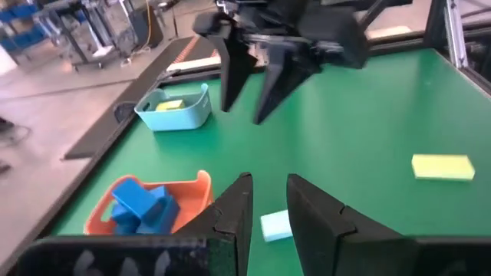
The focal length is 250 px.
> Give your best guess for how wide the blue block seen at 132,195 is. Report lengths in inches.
1.2 inches
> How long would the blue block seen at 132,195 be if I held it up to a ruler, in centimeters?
6.6 centimeters
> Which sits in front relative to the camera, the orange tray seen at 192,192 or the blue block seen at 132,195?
the blue block
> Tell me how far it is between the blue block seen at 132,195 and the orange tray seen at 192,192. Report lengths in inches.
3.3 inches
